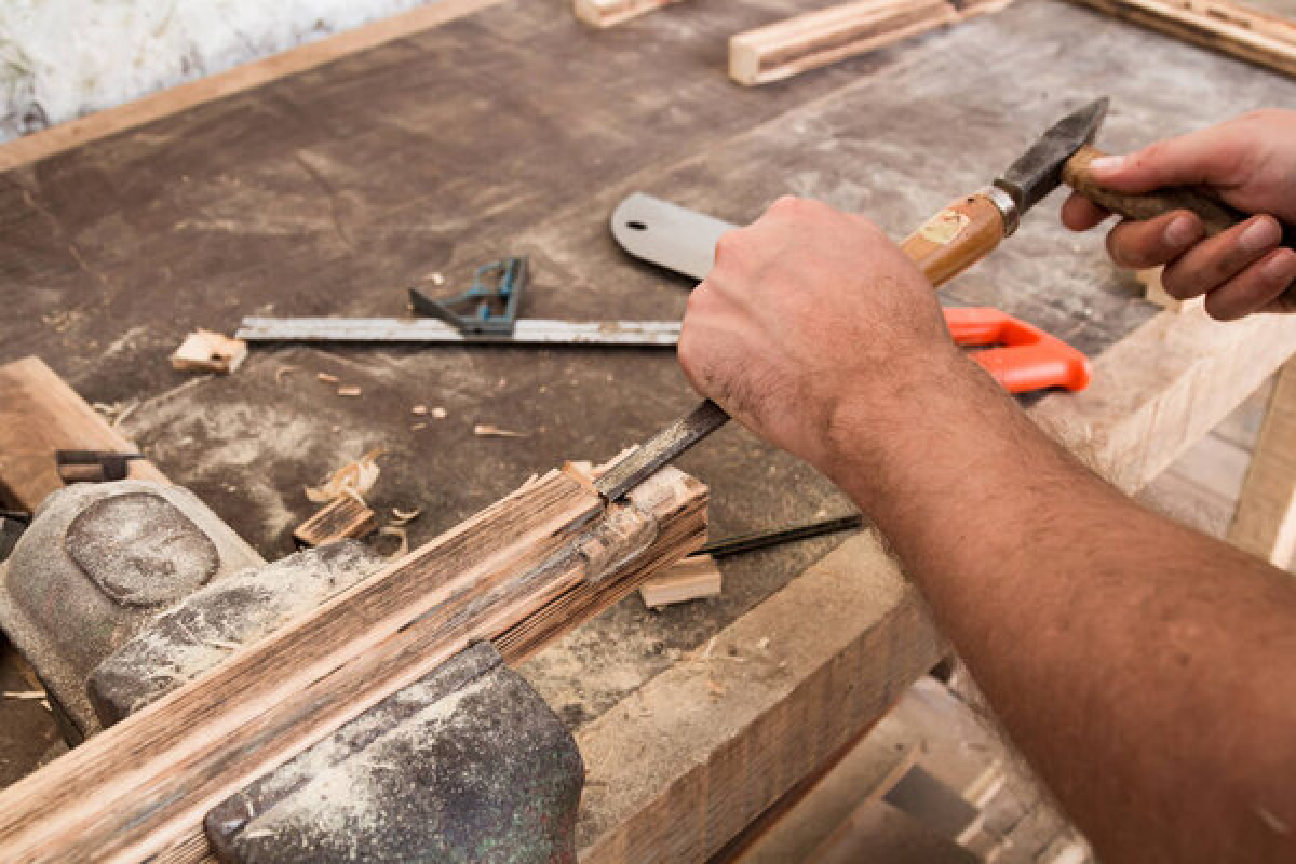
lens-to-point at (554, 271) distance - 102.8 cm
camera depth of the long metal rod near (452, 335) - 96.7 cm
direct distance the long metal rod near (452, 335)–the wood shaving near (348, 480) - 13.1 cm
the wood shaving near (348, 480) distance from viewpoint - 87.5 cm
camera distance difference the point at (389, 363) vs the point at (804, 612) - 14.2 cm
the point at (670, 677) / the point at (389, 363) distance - 28.5 cm
